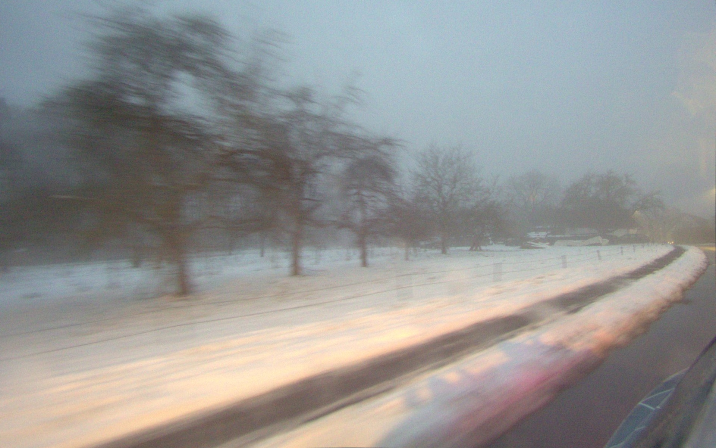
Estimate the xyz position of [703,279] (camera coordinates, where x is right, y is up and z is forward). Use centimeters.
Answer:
(952, -156, 1005)

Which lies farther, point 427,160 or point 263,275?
point 427,160

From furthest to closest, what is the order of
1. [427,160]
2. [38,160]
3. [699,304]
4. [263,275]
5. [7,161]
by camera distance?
[427,160] > [263,275] > [38,160] > [7,161] > [699,304]

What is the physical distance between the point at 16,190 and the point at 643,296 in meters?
14.3

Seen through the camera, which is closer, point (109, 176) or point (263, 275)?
point (109, 176)

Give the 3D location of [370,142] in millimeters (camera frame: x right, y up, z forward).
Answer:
(592, 2647, 13110)

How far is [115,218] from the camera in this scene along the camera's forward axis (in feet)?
25.4

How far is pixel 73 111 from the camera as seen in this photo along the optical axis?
809cm

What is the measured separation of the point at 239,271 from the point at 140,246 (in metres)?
11.0

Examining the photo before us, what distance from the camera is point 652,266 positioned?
12.2m

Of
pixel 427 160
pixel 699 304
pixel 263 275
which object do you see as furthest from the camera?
pixel 427 160

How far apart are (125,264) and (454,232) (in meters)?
29.5

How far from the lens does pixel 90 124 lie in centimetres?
948

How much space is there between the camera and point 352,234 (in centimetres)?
1164

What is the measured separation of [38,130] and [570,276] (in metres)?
13.0

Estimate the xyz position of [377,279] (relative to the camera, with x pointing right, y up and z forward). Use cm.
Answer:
(78, -185, 1188)

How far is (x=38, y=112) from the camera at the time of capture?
780 cm

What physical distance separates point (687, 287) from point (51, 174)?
15.6m

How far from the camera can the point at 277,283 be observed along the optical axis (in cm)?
1209

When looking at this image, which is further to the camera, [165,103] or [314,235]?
[314,235]

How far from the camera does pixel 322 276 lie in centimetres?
1411

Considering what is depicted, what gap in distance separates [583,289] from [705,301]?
213 cm

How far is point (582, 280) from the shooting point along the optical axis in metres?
8.48
